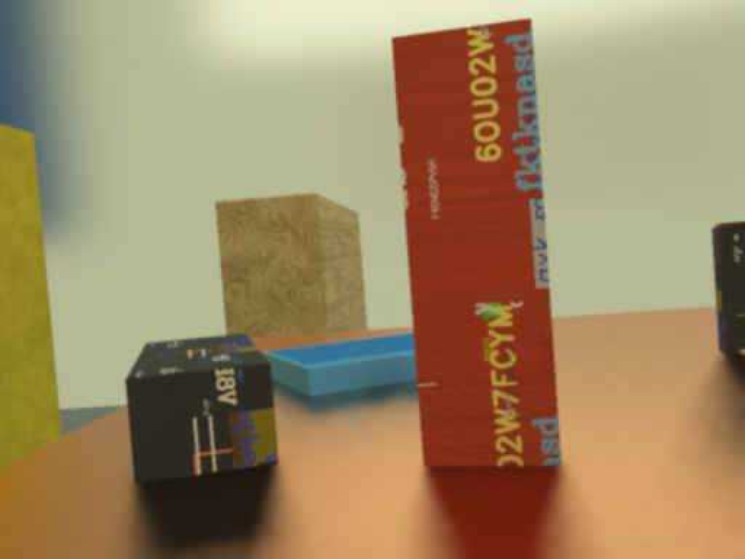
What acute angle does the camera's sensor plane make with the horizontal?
around 88°
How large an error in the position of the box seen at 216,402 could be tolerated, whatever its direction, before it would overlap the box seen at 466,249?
around 3.1 inches
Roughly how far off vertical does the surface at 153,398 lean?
around 0°
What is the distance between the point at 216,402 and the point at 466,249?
around 5.9 inches
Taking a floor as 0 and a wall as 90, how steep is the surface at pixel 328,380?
around 90°
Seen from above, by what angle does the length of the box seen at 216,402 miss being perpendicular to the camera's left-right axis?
around 14°
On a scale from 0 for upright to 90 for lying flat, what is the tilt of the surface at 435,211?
around 0°
